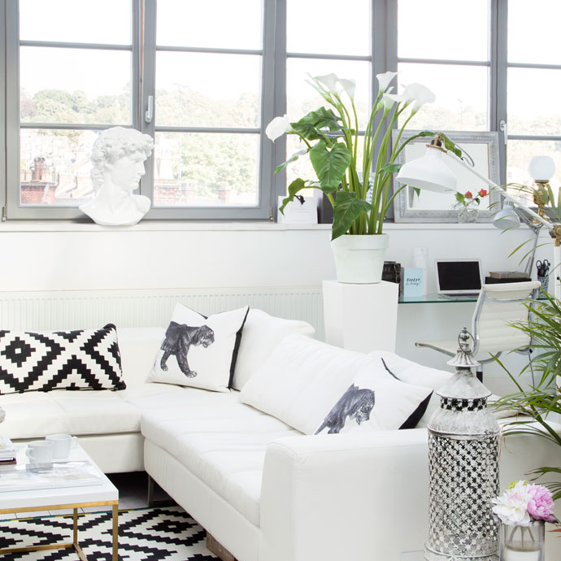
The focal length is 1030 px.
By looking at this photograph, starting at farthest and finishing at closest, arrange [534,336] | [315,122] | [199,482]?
[315,122] → [199,482] → [534,336]

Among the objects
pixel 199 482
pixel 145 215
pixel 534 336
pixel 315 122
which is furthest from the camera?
pixel 145 215

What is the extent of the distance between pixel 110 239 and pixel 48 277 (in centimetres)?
39

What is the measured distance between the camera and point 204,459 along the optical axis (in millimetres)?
3688

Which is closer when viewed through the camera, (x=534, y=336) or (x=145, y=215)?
(x=534, y=336)

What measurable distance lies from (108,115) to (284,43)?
113 centimetres

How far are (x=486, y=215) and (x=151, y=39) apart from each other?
7.41 ft

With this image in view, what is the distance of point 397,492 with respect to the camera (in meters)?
2.95

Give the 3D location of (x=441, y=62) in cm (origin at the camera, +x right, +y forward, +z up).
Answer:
(99, 637, 134)

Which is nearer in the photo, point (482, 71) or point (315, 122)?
point (315, 122)

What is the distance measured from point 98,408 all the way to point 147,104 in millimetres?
2020

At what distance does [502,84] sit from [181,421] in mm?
3382

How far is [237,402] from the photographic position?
4720 millimetres

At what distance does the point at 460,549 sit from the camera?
9.01 feet

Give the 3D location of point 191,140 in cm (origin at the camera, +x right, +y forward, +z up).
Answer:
(-51, 598, 80)

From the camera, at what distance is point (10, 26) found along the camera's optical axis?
5.66 metres

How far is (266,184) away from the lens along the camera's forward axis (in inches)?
239

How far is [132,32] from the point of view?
230 inches

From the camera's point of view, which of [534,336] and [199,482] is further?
[199,482]

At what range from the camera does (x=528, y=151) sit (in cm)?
656

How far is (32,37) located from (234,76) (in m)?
1.14

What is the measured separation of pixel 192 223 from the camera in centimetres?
593

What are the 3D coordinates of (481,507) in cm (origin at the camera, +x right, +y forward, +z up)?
(55, 276, -62)
